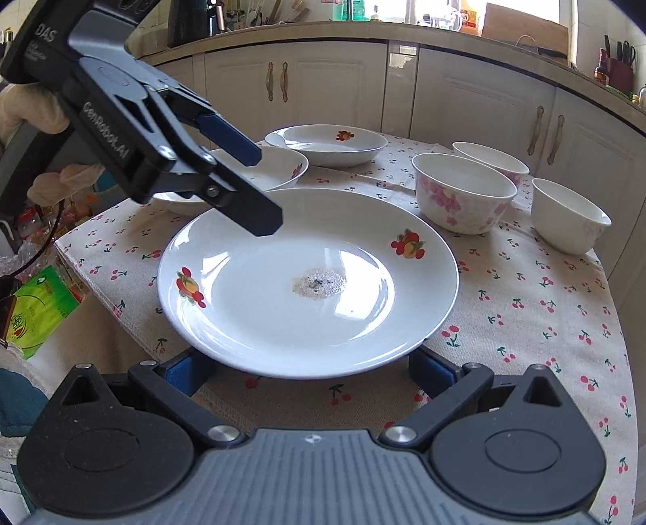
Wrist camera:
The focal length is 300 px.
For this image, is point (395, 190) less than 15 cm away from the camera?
Nope.

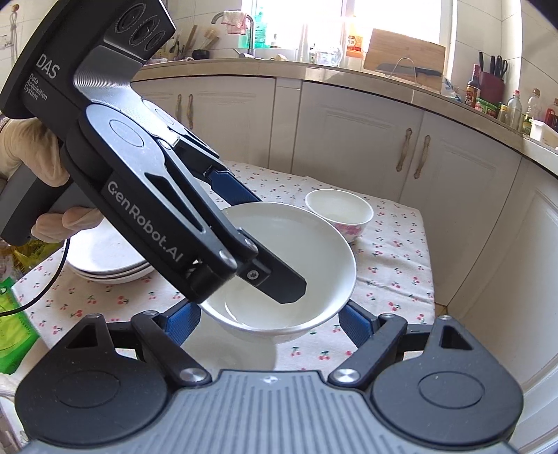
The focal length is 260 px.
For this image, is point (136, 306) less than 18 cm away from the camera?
Nope.

